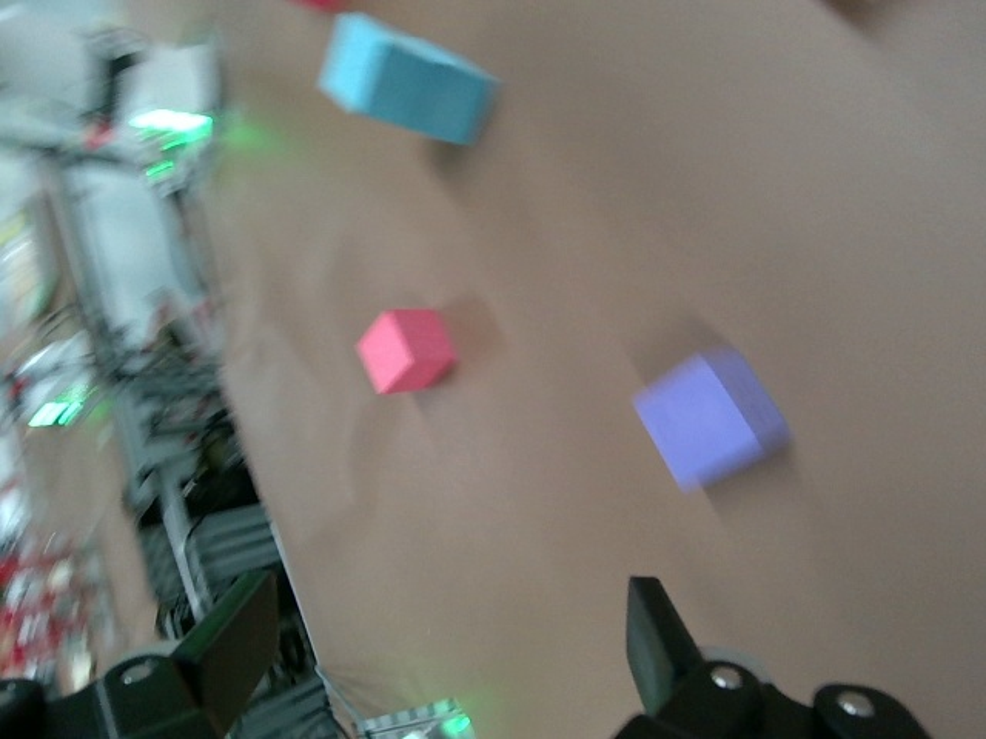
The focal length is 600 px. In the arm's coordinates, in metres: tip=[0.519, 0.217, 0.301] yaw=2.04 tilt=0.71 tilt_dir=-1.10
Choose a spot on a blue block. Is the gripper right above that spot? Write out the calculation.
Blue block: at (714, 422)
Where the gripper would land: (749, 432)
Offset right in the image ≈ -0.021 m
Offset up in the image ≈ 0.004 m
Image right, in the arm's axes = (cos(yaw), sin(yaw)) = (cos(2.04), sin(2.04)) = (-0.452, 0.892)
Image up, in the arm's axes = (-sin(yaw), cos(yaw)) = (-0.892, -0.452)
Move = offset right × image right + offset up × image up = -0.021 × (-0.452, 0.892) + 0.004 × (-0.892, -0.452) = (0.006, -0.021) m
Target = tip + move = (0.519, 0.217) + (0.006, -0.021) = (0.525, 0.196) m
Distance to move = √(0.006² + (-0.021)²) = 0.022 m
Lined up (within 0.02 m)? 0.022 ≥ 0.02, so no
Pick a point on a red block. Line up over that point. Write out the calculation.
Red block: at (405, 350)
Where the gripper would land: (749, 432)
Offset right in the image ≈ -0.307 m
Offset up in the image ≈ 0.034 m
Image right, in the arm's axes = (cos(yaw), sin(yaw)) = (cos(2.04), sin(2.04)) = (-0.452, 0.892)
Image up, in the arm's axes = (-sin(yaw), cos(yaw)) = (-0.892, -0.452)
Move = offset right × image right + offset up × image up = -0.307 × (-0.452, 0.892) + 0.034 × (-0.892, -0.452) = (0.108, -0.289) m
Target = tip + move = (0.519, 0.217) + (0.108, -0.289) = (0.627, -0.072) m
Distance to move = √(0.108² + (-0.289)²) = 0.309 m
Lined up before the move (within 0.02 m)? 0.309 ≥ 0.02, so no
